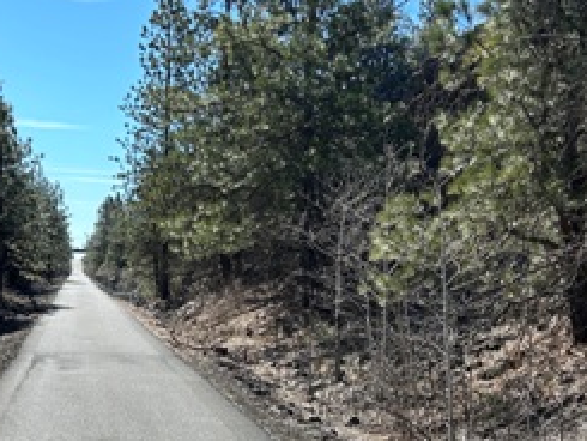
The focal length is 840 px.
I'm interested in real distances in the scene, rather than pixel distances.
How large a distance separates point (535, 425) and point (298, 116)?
33.9 feet

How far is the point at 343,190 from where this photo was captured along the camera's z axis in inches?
588

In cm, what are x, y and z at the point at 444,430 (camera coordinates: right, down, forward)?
(189, 264, 1045)

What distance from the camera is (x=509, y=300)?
10.1 metres

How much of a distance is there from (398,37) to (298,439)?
1380 centimetres

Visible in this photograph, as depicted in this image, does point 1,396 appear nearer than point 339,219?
Yes

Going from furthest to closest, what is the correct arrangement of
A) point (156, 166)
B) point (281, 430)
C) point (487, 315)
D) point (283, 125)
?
point (156, 166) → point (283, 125) → point (487, 315) → point (281, 430)

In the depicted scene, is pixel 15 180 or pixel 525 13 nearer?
pixel 525 13

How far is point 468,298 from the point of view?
12035 millimetres

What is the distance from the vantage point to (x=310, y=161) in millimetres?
18310

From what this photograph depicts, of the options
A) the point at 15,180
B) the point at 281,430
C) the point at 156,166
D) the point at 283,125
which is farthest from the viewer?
the point at 15,180

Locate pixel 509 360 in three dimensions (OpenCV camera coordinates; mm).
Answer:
(3242, 2138, 12787)

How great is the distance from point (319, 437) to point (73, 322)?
1943cm

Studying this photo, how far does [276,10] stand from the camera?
2102 centimetres

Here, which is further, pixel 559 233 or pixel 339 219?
pixel 339 219

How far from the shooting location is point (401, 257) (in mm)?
11155

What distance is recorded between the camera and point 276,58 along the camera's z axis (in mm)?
19192

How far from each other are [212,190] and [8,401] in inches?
518

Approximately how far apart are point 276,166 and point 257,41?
2.96 metres

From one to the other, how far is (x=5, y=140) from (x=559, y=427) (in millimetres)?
34052

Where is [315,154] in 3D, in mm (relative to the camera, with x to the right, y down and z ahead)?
(421, -1341, 18196)

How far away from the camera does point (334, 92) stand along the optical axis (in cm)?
1853

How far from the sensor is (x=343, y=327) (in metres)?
17.6
